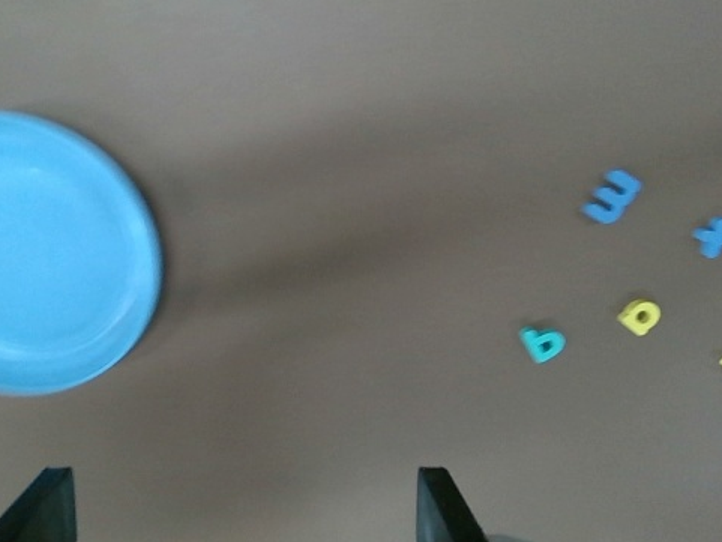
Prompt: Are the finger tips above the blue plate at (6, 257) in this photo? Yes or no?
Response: No

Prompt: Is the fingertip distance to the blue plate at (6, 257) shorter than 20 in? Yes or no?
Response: Yes

